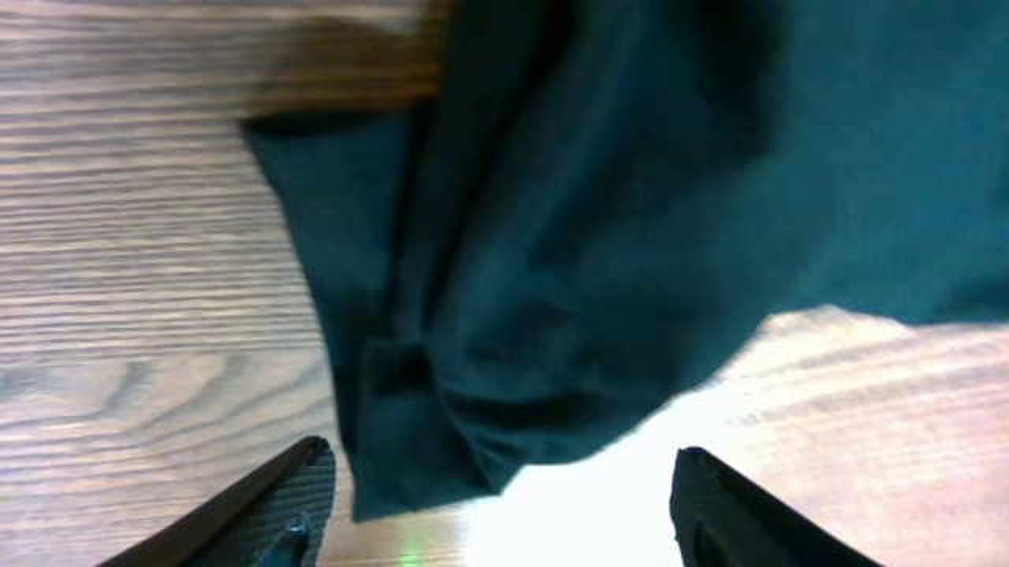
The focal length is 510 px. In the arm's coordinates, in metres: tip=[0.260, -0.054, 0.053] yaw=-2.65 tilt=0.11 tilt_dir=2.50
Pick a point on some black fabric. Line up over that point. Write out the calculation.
Black fabric: at (681, 166)
Going straight down, the gripper lands at: (494, 296)
Gap right in the picture ≈ 0.046 m
Gap up in the picture ≈ 0.038 m
Picture right, in the arm's axes = (cos(yaw), sin(yaw)) = (cos(-2.65), sin(-2.65)) = (-0.882, -0.472)
Picture up, in the arm's axes = (-sin(yaw), cos(yaw)) = (0.472, -0.882)
Move = gap right · picture right + gap up · picture up = 0.046 · (-0.882, -0.472) + 0.038 · (0.472, -0.882) = (-0.023, -0.055) m
New position = tip + move = (0.260, -0.054) + (-0.023, -0.055) = (0.237, -0.109) m
Length of the move = √((-0.023)² + (-0.055)²) = 0.060 m
Lined up already (within 0.02 m)? 0.060 ≥ 0.02, so no
